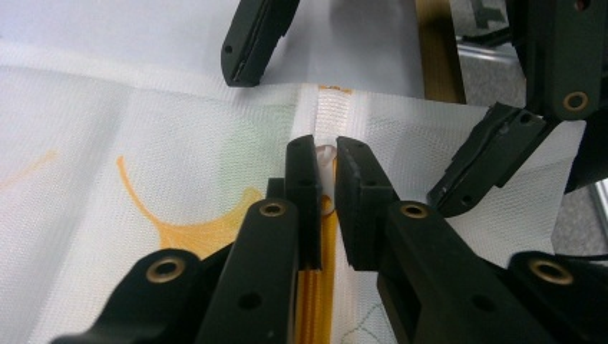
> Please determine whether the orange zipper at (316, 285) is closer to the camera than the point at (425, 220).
No
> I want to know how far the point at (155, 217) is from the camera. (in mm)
Depth: 101 mm.
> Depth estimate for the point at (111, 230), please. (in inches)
I'd say 3.8 in.
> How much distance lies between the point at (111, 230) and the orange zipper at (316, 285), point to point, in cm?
6.7 cm or so.
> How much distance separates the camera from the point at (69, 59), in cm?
Roughly 12.2 cm.
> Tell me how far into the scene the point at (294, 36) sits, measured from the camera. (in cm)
It's about 14.1 cm away.
